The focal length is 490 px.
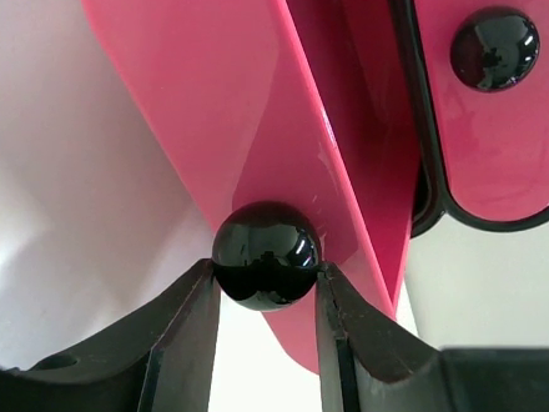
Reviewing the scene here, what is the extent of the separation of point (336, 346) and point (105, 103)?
0.16 metres

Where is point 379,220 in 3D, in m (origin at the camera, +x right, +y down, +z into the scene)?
(0.053, 0.007, 0.244)

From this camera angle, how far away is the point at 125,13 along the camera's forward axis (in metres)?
0.11

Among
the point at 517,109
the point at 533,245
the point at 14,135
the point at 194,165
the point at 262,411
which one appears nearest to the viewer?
the point at 194,165

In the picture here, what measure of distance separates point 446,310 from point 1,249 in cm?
68.2

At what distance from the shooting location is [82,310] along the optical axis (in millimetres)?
182

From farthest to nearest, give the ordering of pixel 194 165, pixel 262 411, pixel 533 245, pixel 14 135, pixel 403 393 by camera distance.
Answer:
1. pixel 533 245
2. pixel 262 411
3. pixel 14 135
4. pixel 194 165
5. pixel 403 393

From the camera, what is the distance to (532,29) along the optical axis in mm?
171

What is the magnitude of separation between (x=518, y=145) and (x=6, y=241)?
20.2 centimetres

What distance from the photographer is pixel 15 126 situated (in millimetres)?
167

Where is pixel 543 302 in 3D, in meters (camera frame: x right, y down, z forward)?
(0.372, 0.134, 0.661)

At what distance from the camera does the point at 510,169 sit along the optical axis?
0.22 metres

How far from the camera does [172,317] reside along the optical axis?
0.322 ft

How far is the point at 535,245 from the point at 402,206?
0.47 metres

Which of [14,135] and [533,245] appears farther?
[533,245]

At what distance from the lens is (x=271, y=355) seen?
31.3 cm

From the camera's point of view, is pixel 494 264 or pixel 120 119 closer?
pixel 120 119

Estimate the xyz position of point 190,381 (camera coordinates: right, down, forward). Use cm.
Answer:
(-1.8, 3.7, 10.3)

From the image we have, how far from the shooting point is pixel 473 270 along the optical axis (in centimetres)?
67.5

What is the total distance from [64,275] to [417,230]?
16.7cm

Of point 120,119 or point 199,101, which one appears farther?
point 120,119

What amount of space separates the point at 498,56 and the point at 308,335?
121mm

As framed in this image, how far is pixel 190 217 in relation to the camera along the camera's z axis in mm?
252
